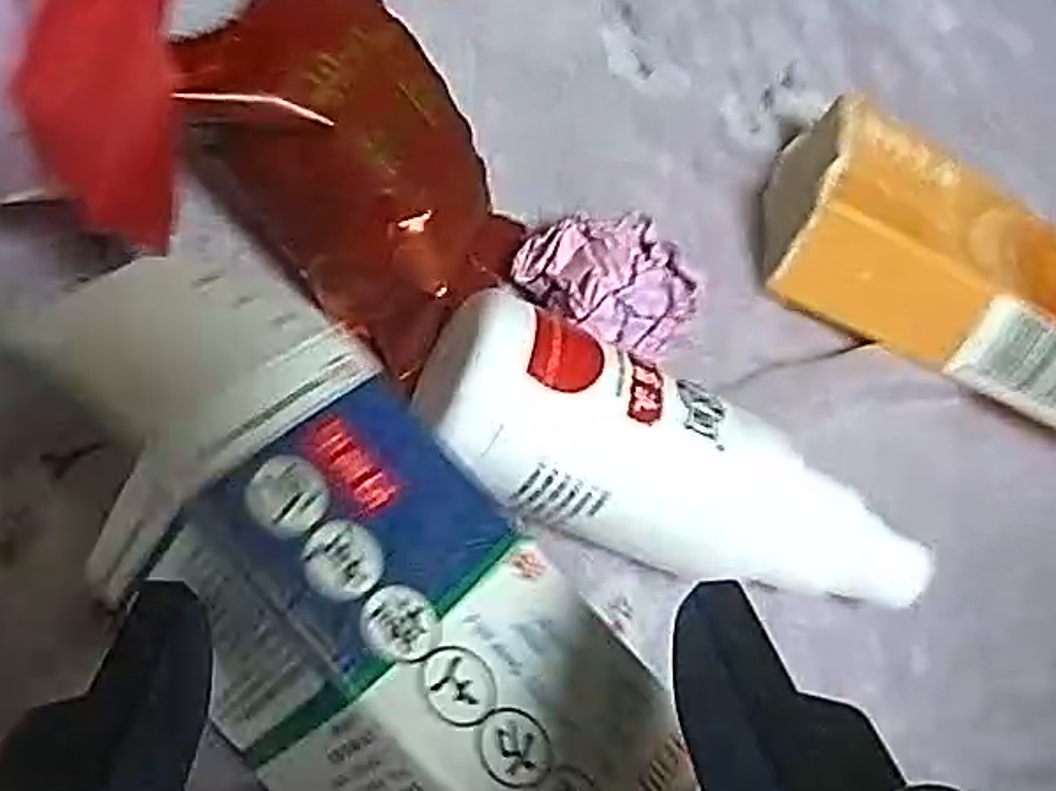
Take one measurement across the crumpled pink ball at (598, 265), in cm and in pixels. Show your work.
True size ≈ 3.4 cm
Endpoints: (530, 227), (693, 318)
Size in the image = sqrt((693 - 530)^2 + (318 - 227)^2) = 187 px
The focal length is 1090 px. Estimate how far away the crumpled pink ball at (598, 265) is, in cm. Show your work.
Depth = focal length * true size / size in the image = 1090 * 3.4 / 187 = 19.8 cm
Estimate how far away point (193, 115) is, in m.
0.14
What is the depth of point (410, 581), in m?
0.12
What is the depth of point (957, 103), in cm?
30.7
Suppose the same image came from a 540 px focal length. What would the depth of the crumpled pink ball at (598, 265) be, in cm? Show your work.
Depth = focal length * true size / size in the image = 540 * 3.4 / 187 = 9.8 cm
